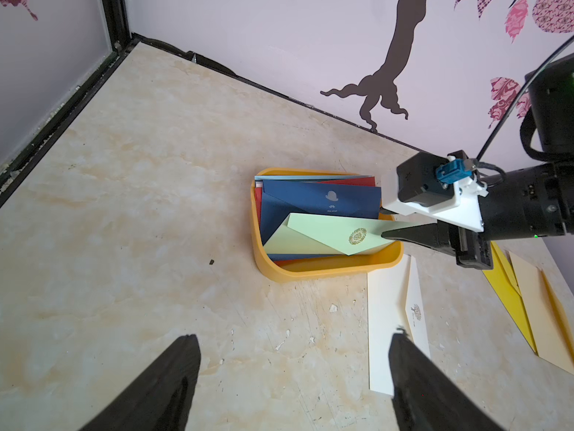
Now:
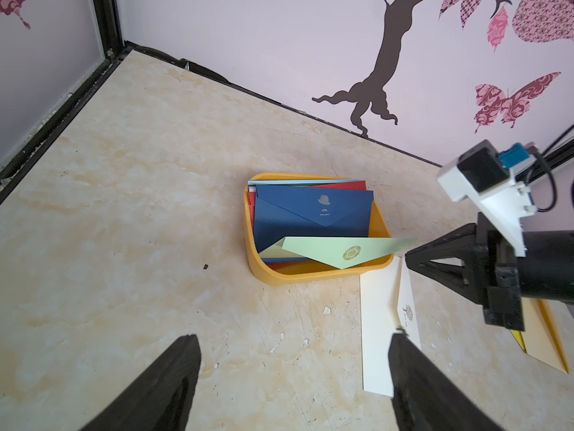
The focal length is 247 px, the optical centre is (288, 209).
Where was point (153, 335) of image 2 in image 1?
[159, 330]
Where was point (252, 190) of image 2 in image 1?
[258, 185]
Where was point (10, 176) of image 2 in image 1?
[19, 169]
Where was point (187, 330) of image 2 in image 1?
[192, 325]
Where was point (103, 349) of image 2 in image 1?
[109, 342]
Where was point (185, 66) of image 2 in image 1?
[193, 59]
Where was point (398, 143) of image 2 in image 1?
[408, 138]
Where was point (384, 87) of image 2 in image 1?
[395, 81]
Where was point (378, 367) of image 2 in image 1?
[385, 366]
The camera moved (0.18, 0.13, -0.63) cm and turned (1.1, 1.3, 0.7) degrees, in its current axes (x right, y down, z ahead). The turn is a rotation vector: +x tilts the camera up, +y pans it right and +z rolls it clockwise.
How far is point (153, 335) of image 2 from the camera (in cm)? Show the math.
Same point in image 1: (159, 330)
Lens distortion: small, but non-square pixels can throw off triangulation
Depth by eye ≈ 28.7 cm
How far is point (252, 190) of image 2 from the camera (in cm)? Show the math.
Same point in image 1: (258, 185)
Lens distortion: small
Without the rotation = (258, 185) rotated by (-1.1, -1.3, -0.7) degrees = (252, 190)
Disparity in x = 252 - 252 = 0 px, too small to triangulate
Depth by eye ≈ 34.3 cm
